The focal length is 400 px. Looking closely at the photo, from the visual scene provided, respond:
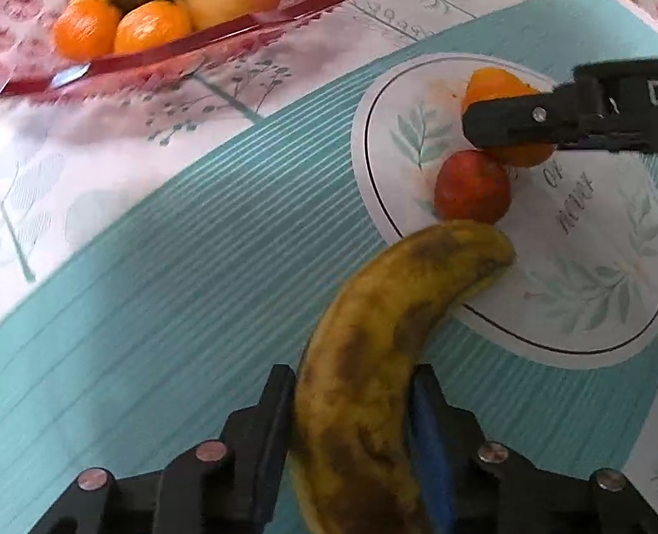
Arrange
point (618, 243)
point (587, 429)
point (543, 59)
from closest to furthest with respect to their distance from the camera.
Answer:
point (587, 429)
point (618, 243)
point (543, 59)

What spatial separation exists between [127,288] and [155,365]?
3.4cm

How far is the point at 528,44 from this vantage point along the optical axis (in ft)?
0.83

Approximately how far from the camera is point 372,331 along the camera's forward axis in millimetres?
114

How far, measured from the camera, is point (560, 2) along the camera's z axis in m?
0.32

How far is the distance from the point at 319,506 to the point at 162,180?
0.14 meters

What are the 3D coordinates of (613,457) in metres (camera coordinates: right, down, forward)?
(0.121, 0.082, 0.126)

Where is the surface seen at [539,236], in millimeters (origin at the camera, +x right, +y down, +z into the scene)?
(98, -15, 170)

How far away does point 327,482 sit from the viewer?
0.305 feet

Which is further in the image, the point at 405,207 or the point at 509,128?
the point at 405,207

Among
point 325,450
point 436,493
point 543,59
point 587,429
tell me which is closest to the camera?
point 436,493

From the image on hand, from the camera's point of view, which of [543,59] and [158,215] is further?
[543,59]

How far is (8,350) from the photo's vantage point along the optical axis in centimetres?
12.6

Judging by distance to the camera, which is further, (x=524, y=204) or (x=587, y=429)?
(x=524, y=204)

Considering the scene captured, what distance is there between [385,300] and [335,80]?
14.1 centimetres

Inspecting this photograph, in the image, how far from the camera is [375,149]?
7.21 inches

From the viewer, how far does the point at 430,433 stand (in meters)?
0.09

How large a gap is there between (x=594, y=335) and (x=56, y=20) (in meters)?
0.37

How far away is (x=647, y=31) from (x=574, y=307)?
0.52m

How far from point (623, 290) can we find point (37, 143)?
32.1cm

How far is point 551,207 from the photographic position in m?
0.18

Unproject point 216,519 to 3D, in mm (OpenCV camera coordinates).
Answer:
(-22, 48, 64)

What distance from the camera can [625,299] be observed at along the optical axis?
160 millimetres
